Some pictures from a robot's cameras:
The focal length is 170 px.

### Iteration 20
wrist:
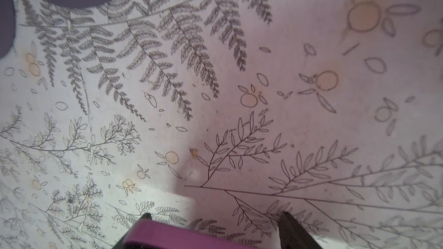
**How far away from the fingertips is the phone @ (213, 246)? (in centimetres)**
The fingertips are 4.2 cm from the phone @ (213, 246).


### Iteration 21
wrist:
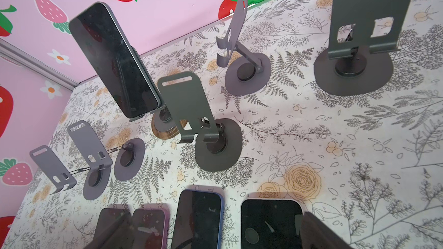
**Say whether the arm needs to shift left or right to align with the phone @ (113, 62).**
The phone @ (113, 62)? left.

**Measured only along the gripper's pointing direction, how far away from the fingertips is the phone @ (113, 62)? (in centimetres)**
Roughly 20.2 cm.


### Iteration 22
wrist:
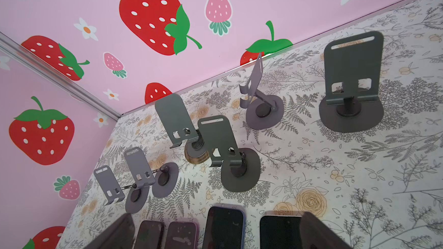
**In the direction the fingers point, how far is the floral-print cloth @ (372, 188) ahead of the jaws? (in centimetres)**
Looks like 9.9 cm.

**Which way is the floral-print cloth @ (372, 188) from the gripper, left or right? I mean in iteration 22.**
For the floral-print cloth @ (372, 188), it's right.

